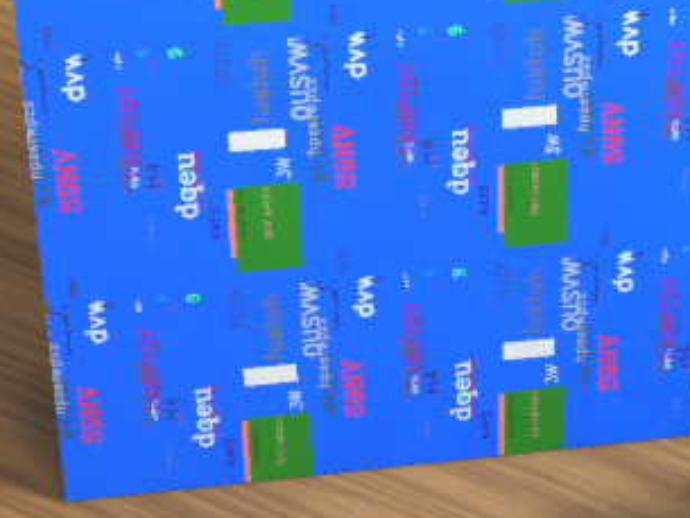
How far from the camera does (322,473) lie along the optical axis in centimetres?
66.0

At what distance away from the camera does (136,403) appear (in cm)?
64.4

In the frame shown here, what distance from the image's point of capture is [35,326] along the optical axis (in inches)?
28.58

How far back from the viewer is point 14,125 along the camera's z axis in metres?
0.826

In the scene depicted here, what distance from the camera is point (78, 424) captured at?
0.645m
